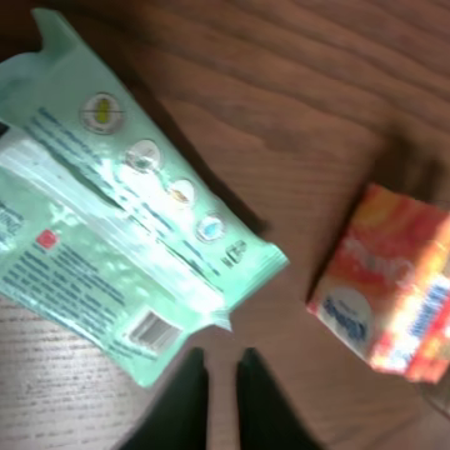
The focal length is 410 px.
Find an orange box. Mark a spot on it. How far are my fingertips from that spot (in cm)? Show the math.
Where the fingertips would meet: pixel (214, 369), depth ≈ 9.5 cm
Orange box: pixel (383, 289), depth ≈ 17.8 cm
Ahead = object depth - fingertip depth = 17.8 - 9.5 = 8.3 cm
Right of the fingertips ≈ 7.3 cm
Down from the fingertips ≈ -0.6 cm
Total distance = √(ahead² + right² + down²) = √(8.3² + 7.3² + (-0.6)²) = 11.1 cm
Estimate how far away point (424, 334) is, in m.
0.18
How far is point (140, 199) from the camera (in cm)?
14.2
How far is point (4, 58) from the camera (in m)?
0.13
